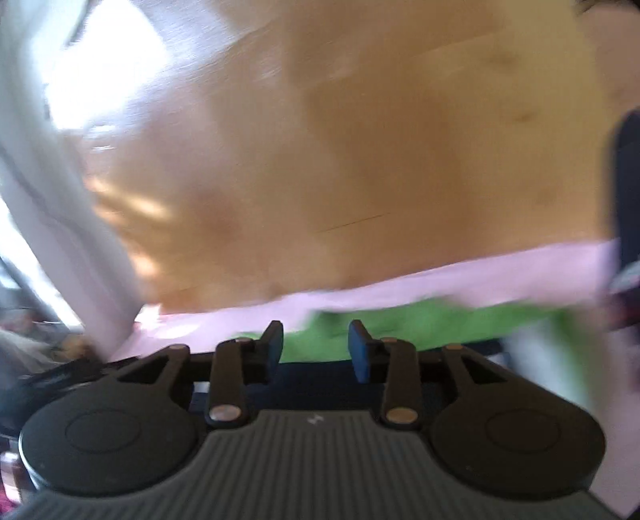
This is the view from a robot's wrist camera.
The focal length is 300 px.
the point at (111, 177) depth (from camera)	38 cm
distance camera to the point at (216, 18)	21 cm
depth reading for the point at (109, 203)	41 cm
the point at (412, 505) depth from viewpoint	3 cm
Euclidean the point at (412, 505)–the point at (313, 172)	28 cm
